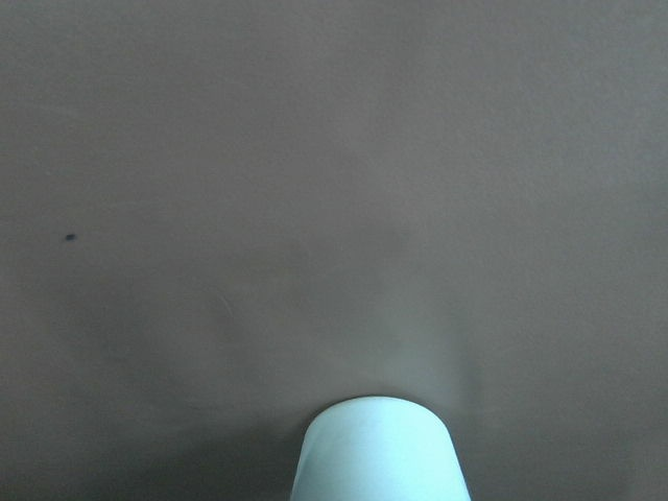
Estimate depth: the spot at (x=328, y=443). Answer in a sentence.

In camera coordinates, the spot at (x=328, y=443) has a depth of 16.9 centimetres.

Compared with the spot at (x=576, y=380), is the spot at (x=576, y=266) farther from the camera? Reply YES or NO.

NO.

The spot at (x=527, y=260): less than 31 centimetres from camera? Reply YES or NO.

YES.

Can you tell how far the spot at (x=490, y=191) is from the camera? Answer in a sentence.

The camera sees the spot at (x=490, y=191) at a depth of 13.0 centimetres.

